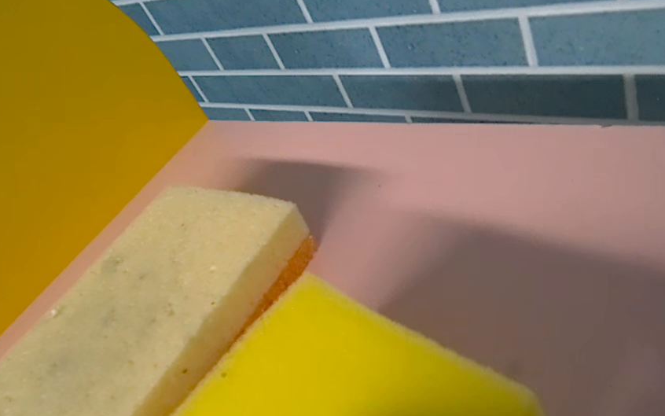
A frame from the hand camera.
Seen from the camera, the spot at pixel (x=547, y=369) lies at a depth of 125 mm.
Comparing how far the spot at pixel (x=51, y=319) and the bright yellow sponge seen at (x=299, y=398) are from the camera, the farther is the spot at pixel (x=51, y=319).
The spot at pixel (x=516, y=366) and the bright yellow sponge seen at (x=299, y=398) sit about 56 mm from each other.
The 3D distance between the spot at pixel (x=547, y=369) and the spot at pixel (x=51, y=319) comes to 158 mm.
By my estimate, the spot at pixel (x=646, y=358) is 114 mm from the camera.
In the real scene, the spot at pixel (x=619, y=363) and the spot at pixel (x=306, y=311) are separated by 74 mm, point to point.
